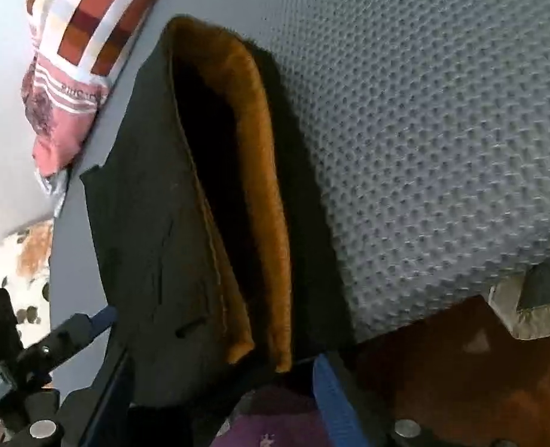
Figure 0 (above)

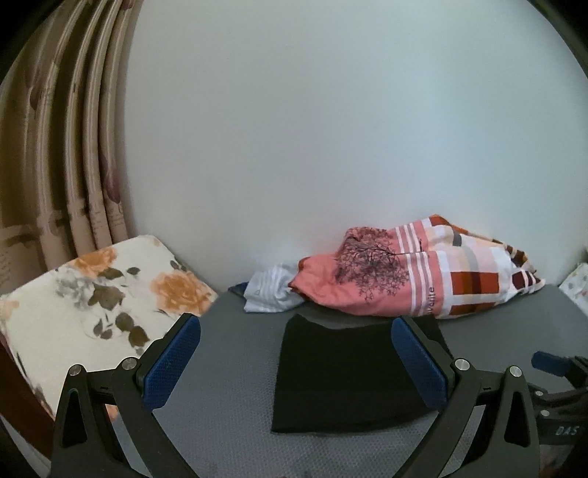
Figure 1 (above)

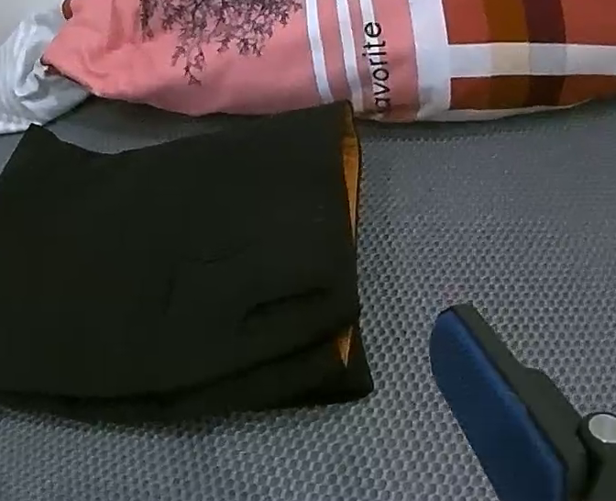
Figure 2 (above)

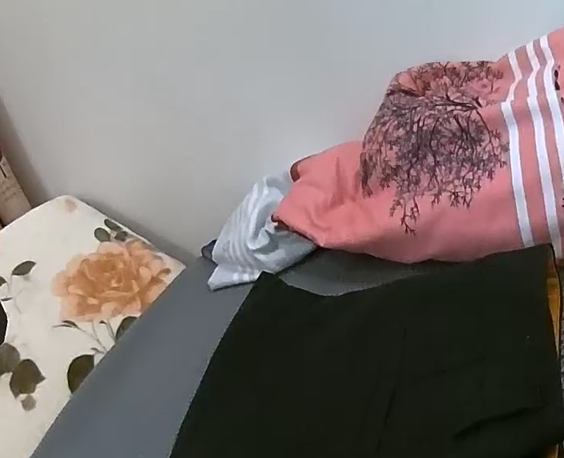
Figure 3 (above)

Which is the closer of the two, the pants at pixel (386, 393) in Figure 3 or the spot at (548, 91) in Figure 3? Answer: The pants at pixel (386, 393) in Figure 3.
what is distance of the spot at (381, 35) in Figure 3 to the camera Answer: 53.4 cm.
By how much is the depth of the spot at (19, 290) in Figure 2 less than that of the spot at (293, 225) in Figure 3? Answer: 18.6 cm.
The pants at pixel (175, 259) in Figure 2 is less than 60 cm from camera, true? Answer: Yes.
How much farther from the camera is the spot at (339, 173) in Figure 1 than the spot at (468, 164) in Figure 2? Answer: 16.8 cm.
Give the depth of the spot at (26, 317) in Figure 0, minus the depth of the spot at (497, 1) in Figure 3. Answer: 35.3 cm.
